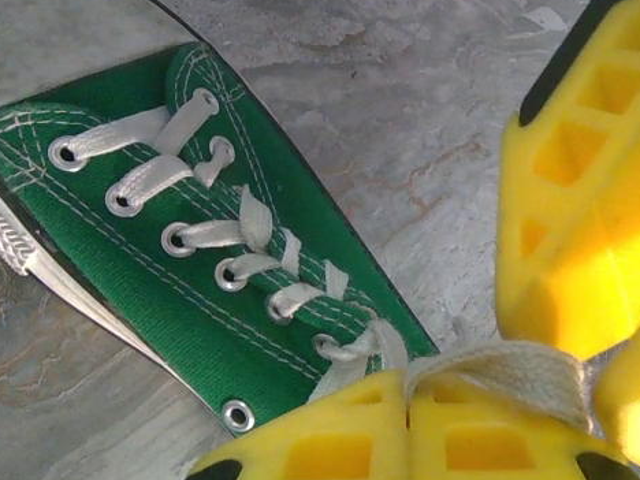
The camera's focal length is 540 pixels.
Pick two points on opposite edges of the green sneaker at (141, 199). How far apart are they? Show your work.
True size ≈ 8.6 cm
Opposite edges: (42, 282), (259, 101)
Size in the image = √((259 − 42)² + (282 − 101)²) = 283 px
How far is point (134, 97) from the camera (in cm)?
15.4
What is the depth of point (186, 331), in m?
0.137
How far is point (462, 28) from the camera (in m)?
0.302
